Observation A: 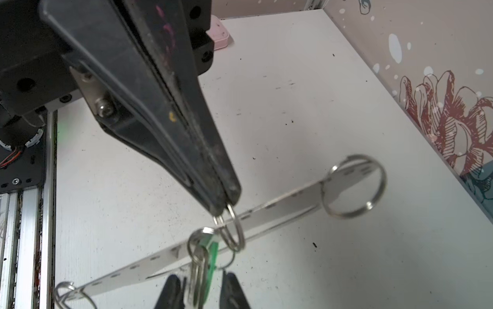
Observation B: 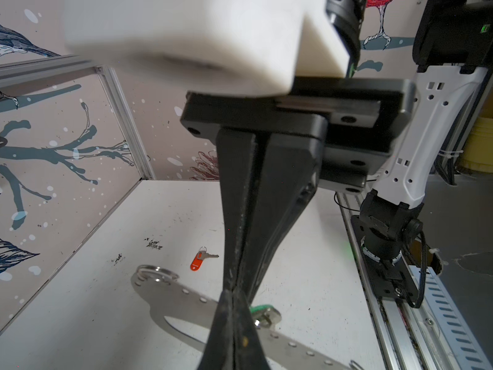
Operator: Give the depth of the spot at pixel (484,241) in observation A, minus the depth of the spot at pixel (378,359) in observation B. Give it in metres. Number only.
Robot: 0.184
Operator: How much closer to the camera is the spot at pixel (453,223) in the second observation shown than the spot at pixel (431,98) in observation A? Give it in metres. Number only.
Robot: 0.102
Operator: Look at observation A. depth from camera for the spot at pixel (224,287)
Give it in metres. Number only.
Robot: 0.088
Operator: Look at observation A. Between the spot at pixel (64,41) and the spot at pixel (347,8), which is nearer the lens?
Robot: spot at pixel (64,41)
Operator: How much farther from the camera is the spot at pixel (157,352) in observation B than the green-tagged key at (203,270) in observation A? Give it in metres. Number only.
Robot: 0.262
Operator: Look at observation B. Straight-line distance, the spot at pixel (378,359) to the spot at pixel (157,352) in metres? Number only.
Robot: 0.358
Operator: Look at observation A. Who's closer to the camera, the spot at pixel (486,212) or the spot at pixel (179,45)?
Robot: spot at pixel (179,45)
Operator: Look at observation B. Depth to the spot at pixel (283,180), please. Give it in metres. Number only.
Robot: 0.089
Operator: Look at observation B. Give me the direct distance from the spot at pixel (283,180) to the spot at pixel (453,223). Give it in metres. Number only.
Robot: 0.640
